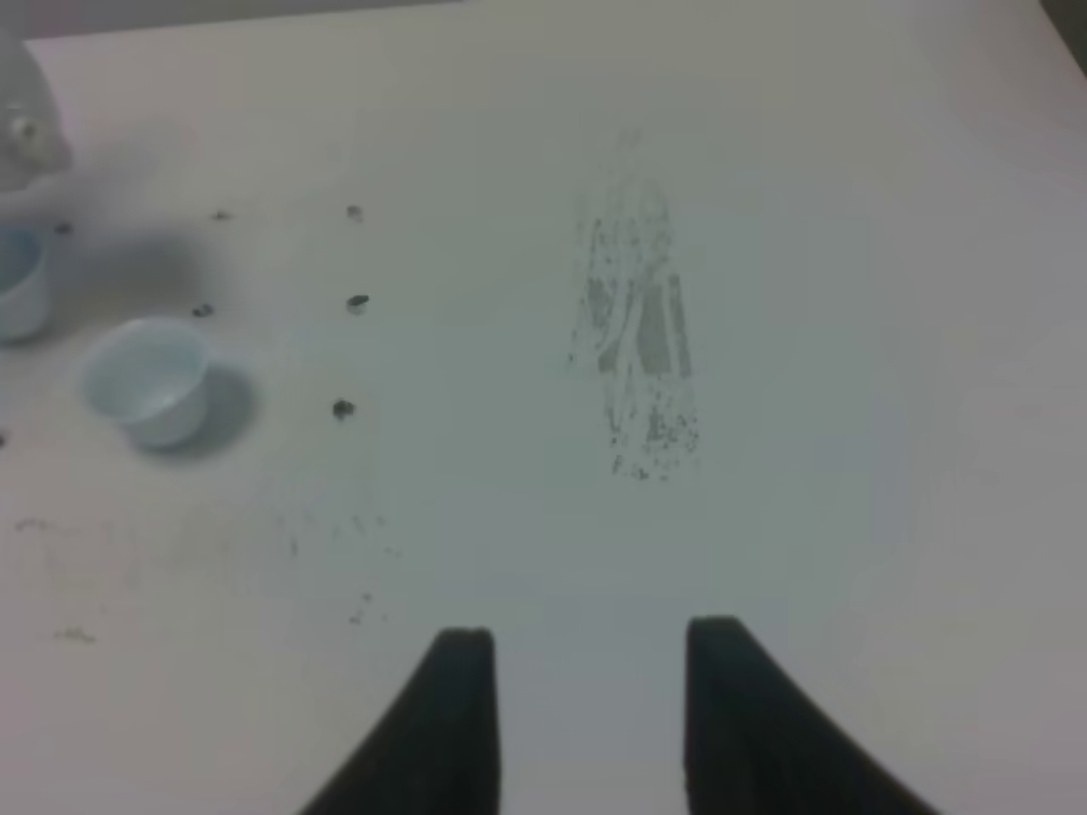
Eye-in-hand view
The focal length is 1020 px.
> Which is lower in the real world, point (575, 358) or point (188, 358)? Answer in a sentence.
Point (575, 358) is lower.
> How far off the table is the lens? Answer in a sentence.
It's 0.360 m up.
